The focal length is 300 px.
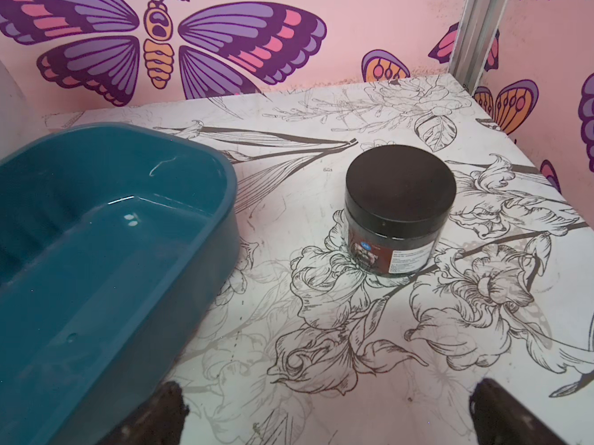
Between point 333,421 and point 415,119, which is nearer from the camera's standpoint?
point 333,421

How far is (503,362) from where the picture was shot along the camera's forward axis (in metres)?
0.167

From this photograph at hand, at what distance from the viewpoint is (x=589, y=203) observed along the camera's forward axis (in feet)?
0.863

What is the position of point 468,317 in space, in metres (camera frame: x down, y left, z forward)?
(0.059, -0.114, 0.187)

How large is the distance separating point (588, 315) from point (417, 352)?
4.74 inches

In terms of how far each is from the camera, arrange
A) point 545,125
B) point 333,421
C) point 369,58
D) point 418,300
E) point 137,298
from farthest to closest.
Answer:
point 369,58 > point 545,125 > point 137,298 > point 418,300 > point 333,421

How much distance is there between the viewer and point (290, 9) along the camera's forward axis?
36.4 cm

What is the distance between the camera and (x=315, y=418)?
0.527 feet

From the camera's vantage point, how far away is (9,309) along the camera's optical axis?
22.1cm

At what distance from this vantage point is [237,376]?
0.588 ft

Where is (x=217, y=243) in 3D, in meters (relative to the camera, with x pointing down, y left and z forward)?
(0.011, 0.045, 0.179)

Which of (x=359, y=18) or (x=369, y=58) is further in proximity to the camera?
(x=369, y=58)

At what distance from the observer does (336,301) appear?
0.203 metres

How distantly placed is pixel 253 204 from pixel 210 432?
0.160m

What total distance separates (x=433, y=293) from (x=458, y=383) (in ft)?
0.180

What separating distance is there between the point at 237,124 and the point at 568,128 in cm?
35.0

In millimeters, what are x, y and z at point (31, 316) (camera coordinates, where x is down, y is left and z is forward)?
(58, 174, 217)

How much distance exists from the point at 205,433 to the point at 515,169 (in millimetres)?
325

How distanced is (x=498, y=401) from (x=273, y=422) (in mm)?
122

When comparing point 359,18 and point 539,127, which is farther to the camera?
point 359,18

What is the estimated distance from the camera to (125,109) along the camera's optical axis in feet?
1.300

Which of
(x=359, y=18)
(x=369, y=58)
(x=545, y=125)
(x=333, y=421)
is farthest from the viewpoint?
(x=369, y=58)

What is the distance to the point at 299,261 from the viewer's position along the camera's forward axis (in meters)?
0.228
